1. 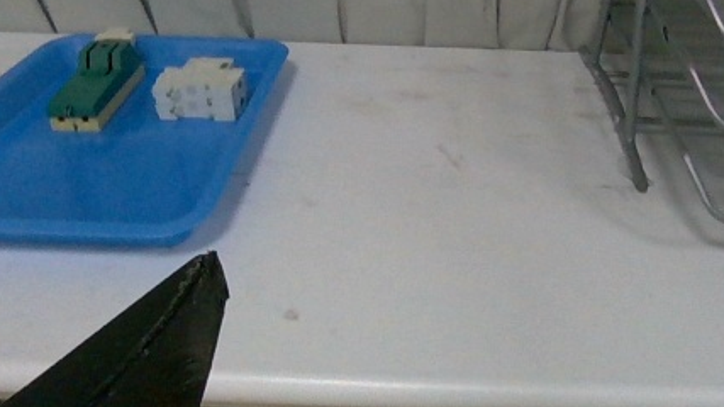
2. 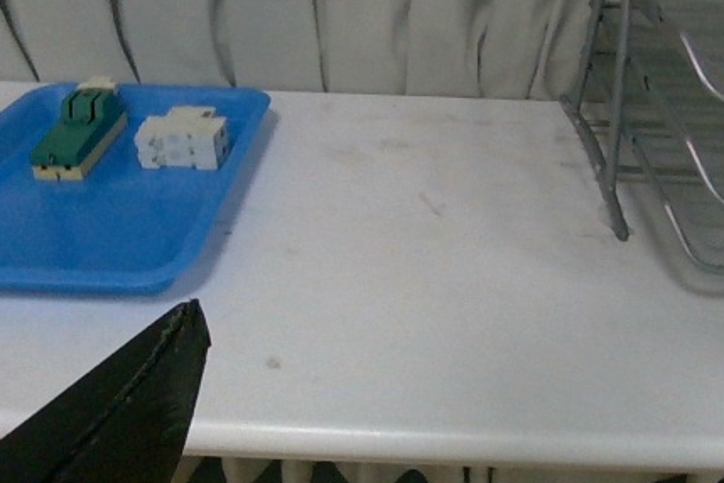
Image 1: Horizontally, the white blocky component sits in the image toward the left.
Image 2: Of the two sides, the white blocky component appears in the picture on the left.
